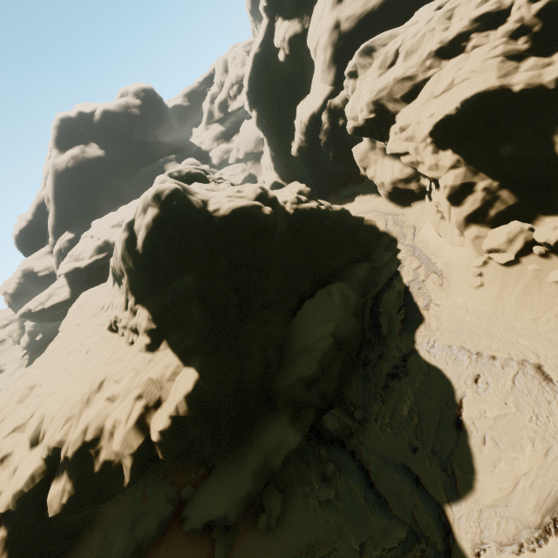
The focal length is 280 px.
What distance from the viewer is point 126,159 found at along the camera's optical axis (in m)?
76.8

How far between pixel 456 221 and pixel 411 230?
7.21 m

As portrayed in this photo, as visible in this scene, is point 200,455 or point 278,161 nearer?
point 200,455

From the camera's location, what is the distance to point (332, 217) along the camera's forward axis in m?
18.3

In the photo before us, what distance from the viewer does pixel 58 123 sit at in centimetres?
7612

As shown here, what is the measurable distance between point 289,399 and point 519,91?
16.3 meters

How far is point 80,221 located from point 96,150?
1912 cm

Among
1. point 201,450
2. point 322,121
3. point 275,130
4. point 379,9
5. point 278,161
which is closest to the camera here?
point 201,450

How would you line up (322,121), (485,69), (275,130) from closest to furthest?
(485,69) < (322,121) < (275,130)

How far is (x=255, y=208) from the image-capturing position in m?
12.0

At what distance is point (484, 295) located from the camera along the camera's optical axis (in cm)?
1177

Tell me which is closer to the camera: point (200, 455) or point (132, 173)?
point (200, 455)

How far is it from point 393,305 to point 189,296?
10.4 metres

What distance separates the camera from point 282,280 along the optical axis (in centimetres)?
1758

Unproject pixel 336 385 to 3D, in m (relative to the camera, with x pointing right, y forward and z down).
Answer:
(2.49, 12.17, 4.66)

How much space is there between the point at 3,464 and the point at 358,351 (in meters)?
17.8

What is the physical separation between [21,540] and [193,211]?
15207 mm

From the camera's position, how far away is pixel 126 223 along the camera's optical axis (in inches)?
469

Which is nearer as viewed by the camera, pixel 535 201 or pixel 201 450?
pixel 201 450

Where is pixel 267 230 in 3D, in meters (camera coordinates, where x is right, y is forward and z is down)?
(-0.53, 12.59, -2.18)

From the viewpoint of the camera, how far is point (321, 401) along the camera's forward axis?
12.0 meters

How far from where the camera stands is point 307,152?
34.4 metres

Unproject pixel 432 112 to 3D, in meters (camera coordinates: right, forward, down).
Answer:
(7.52, 13.71, -8.16)
